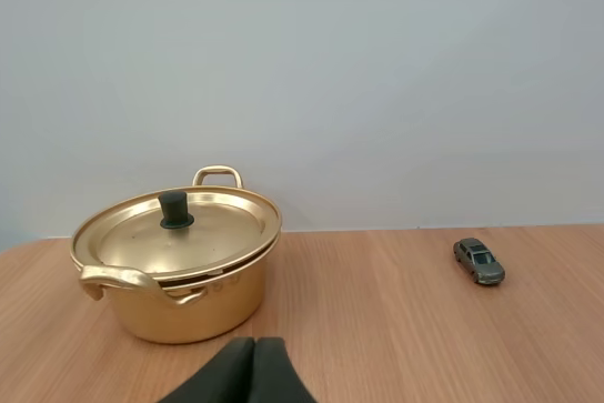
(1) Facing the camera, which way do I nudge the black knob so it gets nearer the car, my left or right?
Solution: left
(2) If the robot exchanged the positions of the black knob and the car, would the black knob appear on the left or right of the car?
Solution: right
